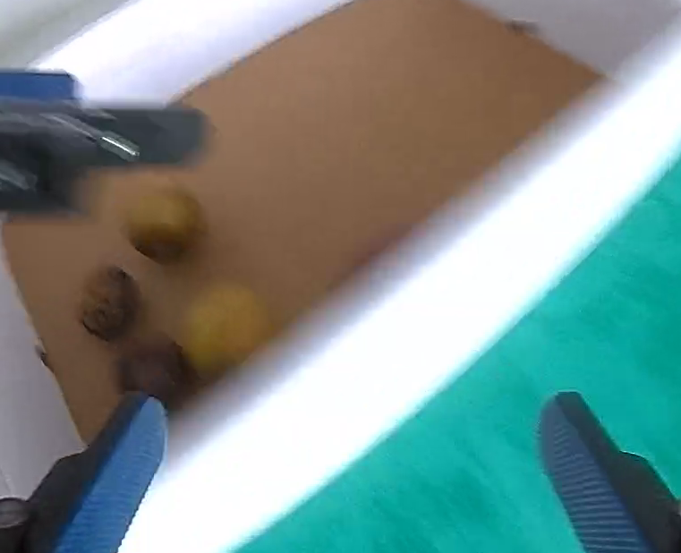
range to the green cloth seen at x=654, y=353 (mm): 262
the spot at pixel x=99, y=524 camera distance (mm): 82
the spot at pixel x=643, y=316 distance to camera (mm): 273
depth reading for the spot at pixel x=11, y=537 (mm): 66
